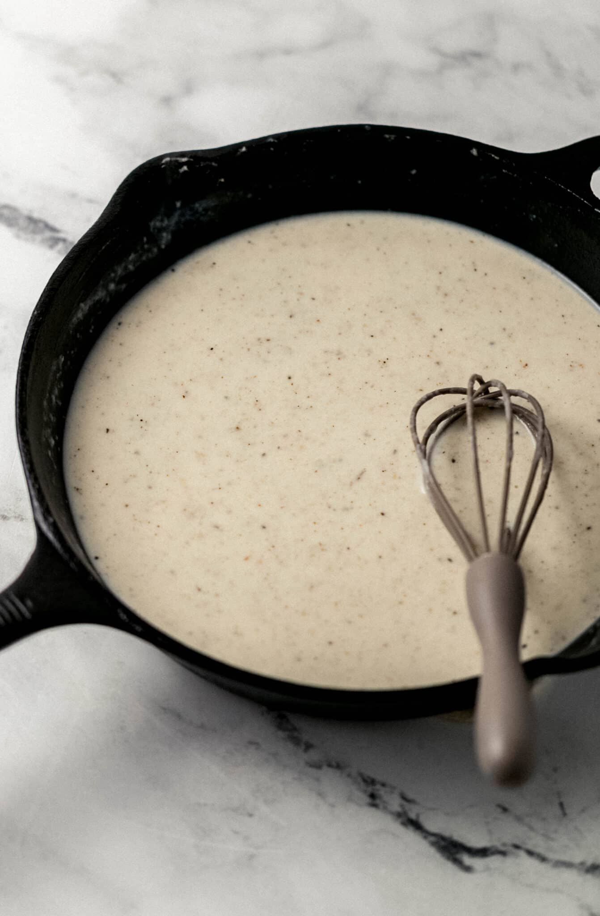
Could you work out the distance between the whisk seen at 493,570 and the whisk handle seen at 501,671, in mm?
About 55 millimeters apart.
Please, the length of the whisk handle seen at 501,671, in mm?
94 millimeters end to end.
